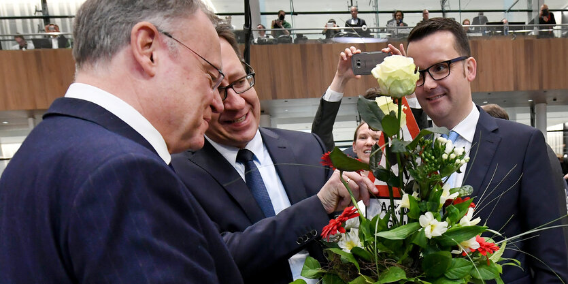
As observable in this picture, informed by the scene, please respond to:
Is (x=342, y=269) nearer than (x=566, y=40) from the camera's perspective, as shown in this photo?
Yes

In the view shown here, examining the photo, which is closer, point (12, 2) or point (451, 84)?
point (451, 84)

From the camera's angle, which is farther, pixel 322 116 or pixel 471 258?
pixel 322 116

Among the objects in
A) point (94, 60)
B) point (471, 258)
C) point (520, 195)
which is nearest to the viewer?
point (94, 60)

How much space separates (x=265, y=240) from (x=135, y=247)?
644 millimetres

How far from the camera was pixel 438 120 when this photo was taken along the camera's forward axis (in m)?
1.67

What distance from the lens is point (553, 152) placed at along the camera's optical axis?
248 centimetres

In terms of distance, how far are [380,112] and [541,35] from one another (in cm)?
1014

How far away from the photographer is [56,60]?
8.65 meters

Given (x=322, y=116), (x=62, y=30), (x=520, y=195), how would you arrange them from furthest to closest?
(x=62, y=30), (x=322, y=116), (x=520, y=195)

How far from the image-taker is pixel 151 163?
0.64 metres

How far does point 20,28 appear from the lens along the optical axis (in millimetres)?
8945

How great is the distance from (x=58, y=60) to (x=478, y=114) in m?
8.75

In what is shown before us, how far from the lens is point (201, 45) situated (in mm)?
910

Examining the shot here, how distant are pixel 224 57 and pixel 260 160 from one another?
0.35 meters

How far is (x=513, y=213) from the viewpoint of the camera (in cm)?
149

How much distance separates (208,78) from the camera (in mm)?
924

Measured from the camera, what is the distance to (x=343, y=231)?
1021 millimetres

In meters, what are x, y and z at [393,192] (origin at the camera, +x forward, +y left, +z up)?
(1.04, -0.25, -0.12)

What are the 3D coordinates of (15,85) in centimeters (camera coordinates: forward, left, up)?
(862, 516, 108)

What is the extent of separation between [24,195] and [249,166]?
821mm

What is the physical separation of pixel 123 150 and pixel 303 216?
684 millimetres

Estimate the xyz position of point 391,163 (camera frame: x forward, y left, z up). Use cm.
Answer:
(96, -23, -4)
